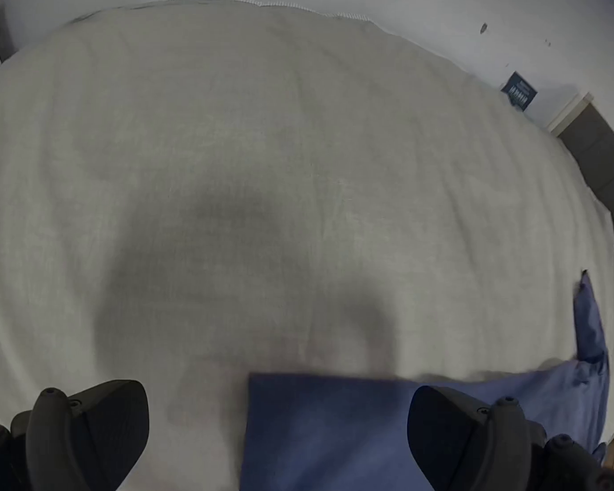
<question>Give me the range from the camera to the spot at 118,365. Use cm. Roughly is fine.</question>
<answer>9 centimetres</answer>
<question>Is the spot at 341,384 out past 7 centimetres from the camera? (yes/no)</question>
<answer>yes</answer>
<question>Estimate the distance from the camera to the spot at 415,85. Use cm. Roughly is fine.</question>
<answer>30 centimetres</answer>
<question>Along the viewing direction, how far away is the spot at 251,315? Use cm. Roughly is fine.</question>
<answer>12 centimetres</answer>
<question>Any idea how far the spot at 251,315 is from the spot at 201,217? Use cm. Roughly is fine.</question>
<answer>6 centimetres</answer>
